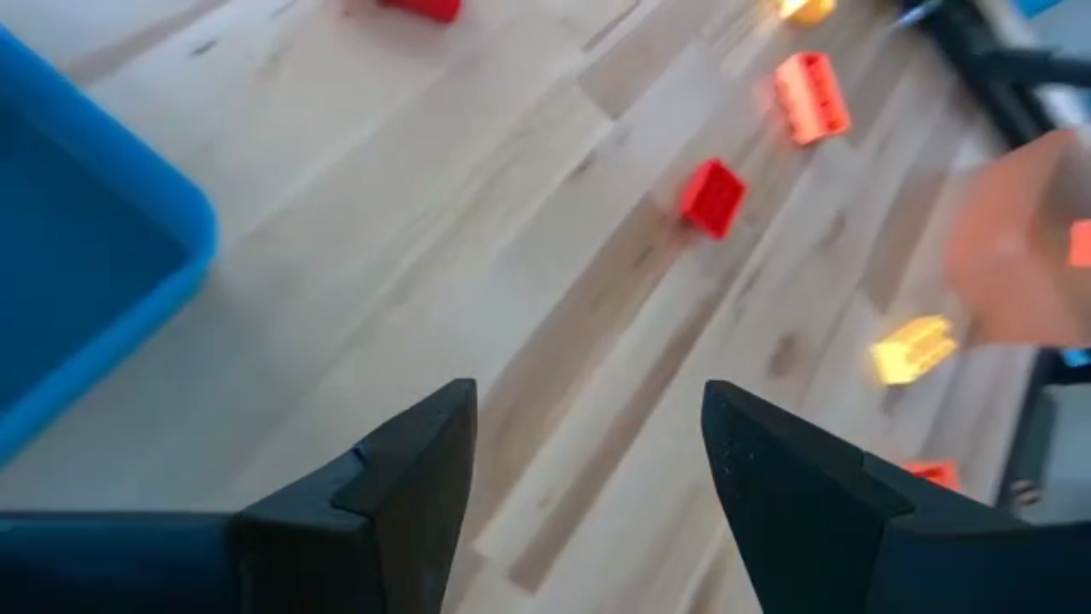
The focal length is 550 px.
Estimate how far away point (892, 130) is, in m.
0.496
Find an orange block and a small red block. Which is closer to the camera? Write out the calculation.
Orange block: pixel (808, 92), depth ≈ 41.8 cm
Small red block: pixel (713, 193), depth ≈ 35.8 cm
Comparison: 35.8 < 41.8
Closer to the camera: small red block
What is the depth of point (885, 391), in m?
0.433
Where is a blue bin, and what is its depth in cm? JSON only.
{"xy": [108, 220], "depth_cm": 23.1}
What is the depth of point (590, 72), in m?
0.358
